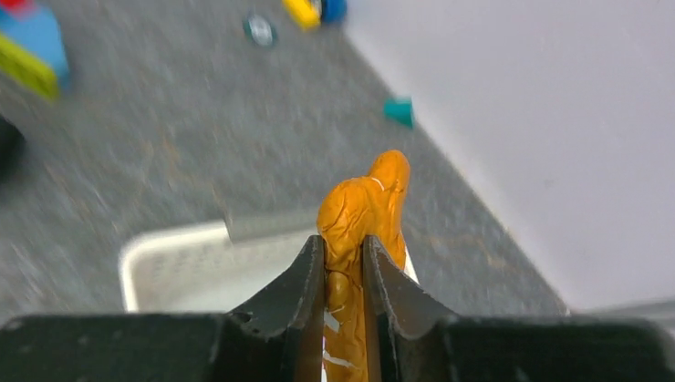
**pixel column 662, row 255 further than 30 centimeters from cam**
yes

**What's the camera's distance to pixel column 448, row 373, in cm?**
Roughly 3.3 centimeters from the viewpoint.

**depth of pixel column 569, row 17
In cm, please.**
Roughly 39.5 centimeters from the viewpoint.

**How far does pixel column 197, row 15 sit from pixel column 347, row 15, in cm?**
roughly 20.8 centimeters

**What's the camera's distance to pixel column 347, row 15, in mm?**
Around 544 millimeters.

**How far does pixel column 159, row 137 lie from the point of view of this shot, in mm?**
It's 353 millimeters away.

